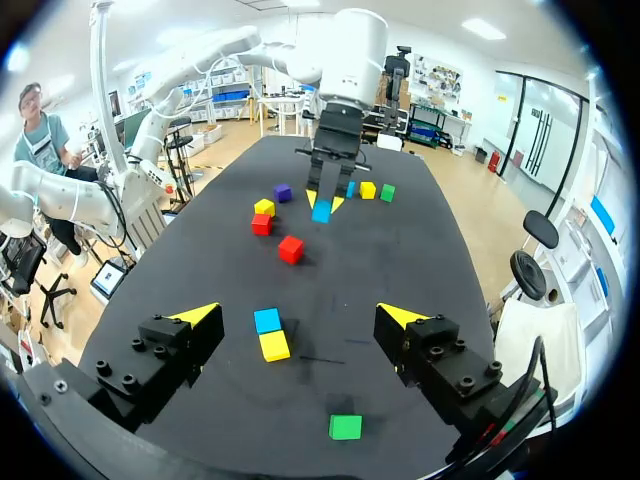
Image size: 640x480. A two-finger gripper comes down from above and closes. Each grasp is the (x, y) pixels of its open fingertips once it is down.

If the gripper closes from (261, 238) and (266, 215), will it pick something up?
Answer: No

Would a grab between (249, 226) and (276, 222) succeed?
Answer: Yes

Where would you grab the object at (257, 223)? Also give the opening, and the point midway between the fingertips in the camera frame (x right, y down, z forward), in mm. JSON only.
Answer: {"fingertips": [[250, 226], [276, 229]], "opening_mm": 54, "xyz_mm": [-84, -9, 401]}

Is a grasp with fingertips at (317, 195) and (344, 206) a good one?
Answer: No

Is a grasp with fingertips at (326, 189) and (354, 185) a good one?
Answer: Yes

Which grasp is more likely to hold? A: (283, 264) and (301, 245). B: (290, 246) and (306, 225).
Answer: A

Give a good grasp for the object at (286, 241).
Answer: [[281, 270], [303, 239]]

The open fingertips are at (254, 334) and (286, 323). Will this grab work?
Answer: Yes

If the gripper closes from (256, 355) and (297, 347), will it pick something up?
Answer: Yes

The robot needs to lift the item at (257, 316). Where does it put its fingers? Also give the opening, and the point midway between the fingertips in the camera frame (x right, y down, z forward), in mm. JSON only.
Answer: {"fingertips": [[253, 342], [292, 333]], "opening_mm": 52, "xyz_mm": [-44, 136, 247]}

